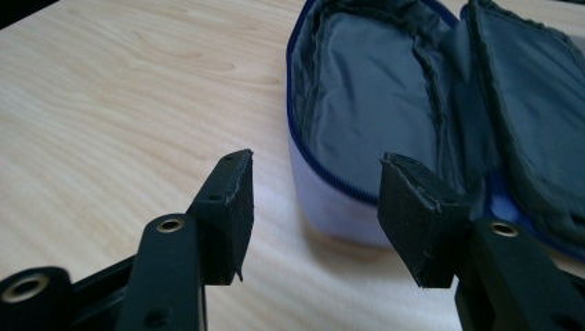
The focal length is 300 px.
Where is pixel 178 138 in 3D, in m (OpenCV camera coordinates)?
(-0.086, -0.020, 0.228)

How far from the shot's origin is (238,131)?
0.746 feet

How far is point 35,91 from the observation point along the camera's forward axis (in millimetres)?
276

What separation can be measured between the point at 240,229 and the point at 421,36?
260 mm

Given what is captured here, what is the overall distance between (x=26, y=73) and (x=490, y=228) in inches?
15.52

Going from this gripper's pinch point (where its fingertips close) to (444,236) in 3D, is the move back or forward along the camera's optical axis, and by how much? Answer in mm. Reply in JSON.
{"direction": "back", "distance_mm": 38}

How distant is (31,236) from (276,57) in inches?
9.02

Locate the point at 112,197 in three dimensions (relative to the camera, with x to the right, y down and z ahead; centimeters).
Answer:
(-12.0, 2.2, 20.0)

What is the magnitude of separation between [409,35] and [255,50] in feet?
0.467

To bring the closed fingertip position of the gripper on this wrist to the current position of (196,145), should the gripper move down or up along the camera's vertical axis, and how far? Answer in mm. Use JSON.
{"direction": "up", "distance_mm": 21}

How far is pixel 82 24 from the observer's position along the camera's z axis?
0.343 meters

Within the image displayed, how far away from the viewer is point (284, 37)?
0.976ft

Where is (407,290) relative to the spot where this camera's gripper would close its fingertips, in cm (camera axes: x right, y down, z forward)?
(5.1, 5.8, 4.1)

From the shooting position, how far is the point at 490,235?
67 millimetres

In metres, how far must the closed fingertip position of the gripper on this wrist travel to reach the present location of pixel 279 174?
0.091

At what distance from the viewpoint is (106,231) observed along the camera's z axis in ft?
0.609

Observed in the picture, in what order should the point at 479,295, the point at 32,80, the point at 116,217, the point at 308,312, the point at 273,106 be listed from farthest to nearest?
the point at 32,80, the point at 273,106, the point at 116,217, the point at 308,312, the point at 479,295

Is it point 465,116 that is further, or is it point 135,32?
point 135,32

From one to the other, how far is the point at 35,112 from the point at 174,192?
170 millimetres

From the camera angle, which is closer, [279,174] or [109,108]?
[279,174]

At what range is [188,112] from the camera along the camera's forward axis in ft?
0.800

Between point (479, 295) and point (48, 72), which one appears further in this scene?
point (48, 72)

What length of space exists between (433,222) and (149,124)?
0.743 ft

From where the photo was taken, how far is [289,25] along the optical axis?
0.310m

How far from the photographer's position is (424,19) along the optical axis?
0.876 ft

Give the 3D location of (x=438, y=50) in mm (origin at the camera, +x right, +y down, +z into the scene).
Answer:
(124, -97, 253)

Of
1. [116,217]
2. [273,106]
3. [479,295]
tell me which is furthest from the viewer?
[273,106]
